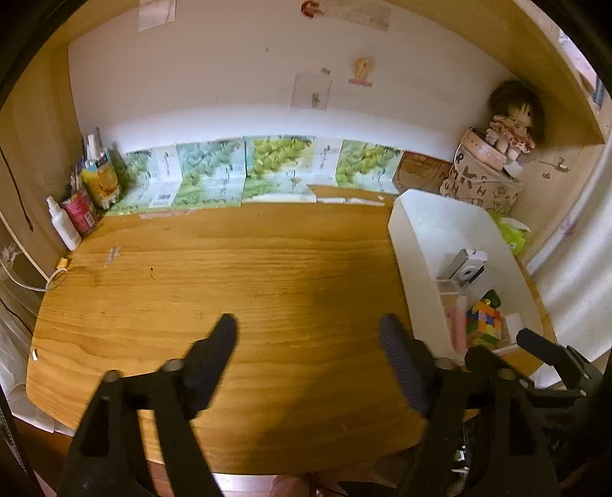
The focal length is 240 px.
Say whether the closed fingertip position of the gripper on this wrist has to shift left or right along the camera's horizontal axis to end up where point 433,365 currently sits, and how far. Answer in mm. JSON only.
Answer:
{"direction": "right", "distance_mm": 48}

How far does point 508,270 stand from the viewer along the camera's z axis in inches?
13.11

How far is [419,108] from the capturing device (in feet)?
1.32

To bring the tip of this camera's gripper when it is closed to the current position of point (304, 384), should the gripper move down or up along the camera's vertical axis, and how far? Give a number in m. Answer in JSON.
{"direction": "down", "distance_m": 0.121}

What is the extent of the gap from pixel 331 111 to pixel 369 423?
0.53 m

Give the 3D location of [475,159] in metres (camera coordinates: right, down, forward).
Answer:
(0.395, -0.227, 0.413)

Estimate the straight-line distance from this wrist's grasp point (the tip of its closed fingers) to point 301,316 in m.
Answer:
0.19

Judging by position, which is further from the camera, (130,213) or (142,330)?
(130,213)

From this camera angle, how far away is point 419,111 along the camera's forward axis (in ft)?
1.34

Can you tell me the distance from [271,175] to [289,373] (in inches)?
16.51

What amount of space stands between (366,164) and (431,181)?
0.693ft

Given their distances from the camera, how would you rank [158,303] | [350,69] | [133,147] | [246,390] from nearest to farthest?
1. [246,390]
2. [158,303]
3. [350,69]
4. [133,147]

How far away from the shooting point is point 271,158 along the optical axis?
0.48 m

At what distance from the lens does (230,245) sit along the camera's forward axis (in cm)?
37.6

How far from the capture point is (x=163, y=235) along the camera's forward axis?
37.3cm

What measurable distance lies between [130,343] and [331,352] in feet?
0.92

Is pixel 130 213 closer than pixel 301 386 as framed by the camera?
No

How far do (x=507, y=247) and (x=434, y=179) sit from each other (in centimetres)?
30.0

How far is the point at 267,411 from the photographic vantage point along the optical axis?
0.745ft

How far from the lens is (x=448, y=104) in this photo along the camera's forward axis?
38.9 centimetres

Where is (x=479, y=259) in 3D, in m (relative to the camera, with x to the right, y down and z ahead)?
(0.275, 0.006, 0.302)

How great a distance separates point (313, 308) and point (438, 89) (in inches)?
20.70

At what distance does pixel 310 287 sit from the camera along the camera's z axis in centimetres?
34.5

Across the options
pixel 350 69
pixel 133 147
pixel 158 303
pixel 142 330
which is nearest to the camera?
pixel 142 330

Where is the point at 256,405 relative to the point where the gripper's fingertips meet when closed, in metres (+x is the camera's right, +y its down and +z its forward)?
(-0.059, 0.140, 0.100)

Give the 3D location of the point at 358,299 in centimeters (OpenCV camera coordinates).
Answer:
(7.7, 6.5, 33.9)
